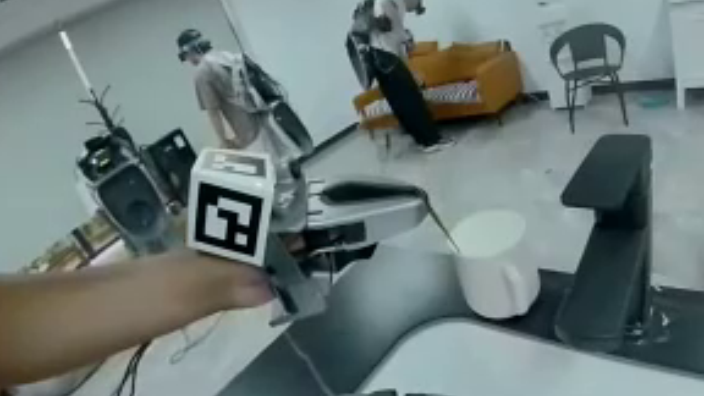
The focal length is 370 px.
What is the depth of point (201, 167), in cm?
26.0
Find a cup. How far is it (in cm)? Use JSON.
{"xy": [499, 279], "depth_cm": 34.4}
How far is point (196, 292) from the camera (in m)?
0.302
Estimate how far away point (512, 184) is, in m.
2.198
